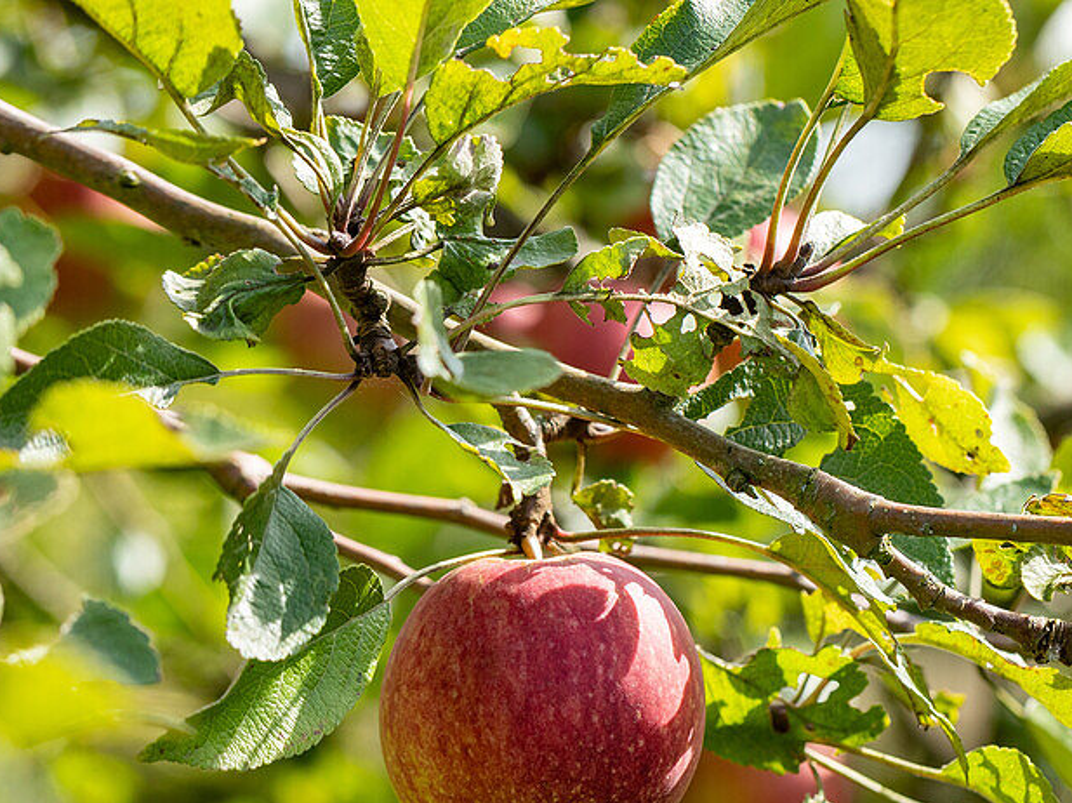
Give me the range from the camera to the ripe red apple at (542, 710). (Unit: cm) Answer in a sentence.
The scene depth at the ripe red apple at (542, 710) is 52.8 centimeters.

